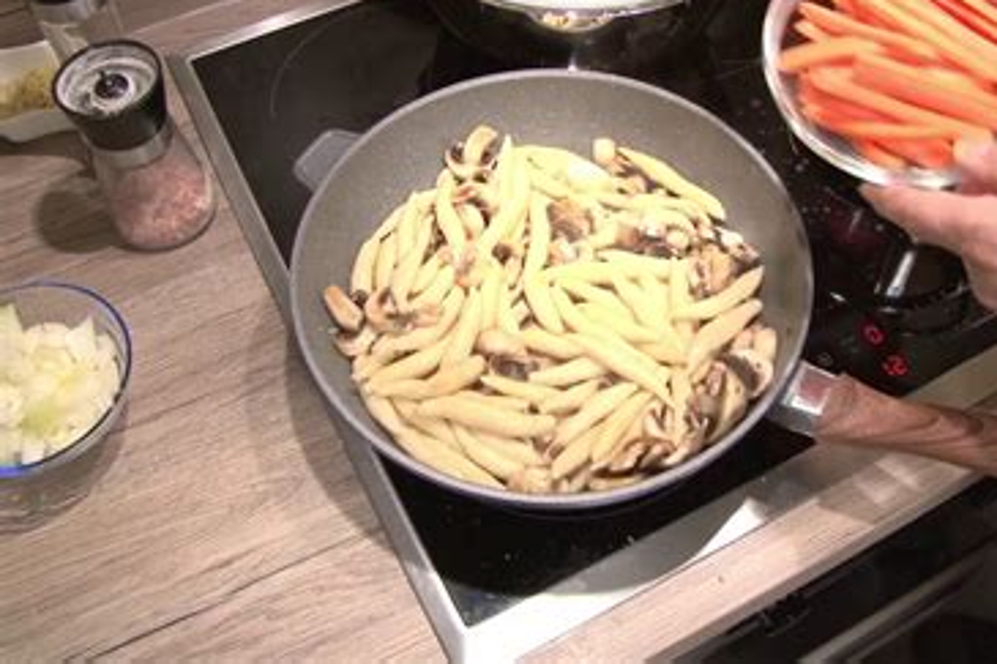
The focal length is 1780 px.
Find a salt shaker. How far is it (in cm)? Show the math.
Location: (135, 146)
Edges: (91, 47), (181, 244)
Apparent size = √((181 − 91)² + (244 − 47)²) = 217 px
Physical size ≈ 11.1 cm
Distance from the camera = focal length × physical size ÷ apparent size = 1780 × 11.1 ÷ 217 = 91.1 cm
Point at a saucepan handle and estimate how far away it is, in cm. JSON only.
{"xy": [992, 449], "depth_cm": 85.5}
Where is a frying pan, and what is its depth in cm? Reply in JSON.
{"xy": [760, 228], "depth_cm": 96.9}
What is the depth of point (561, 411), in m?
0.892
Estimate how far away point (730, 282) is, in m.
0.947
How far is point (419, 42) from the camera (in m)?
1.090
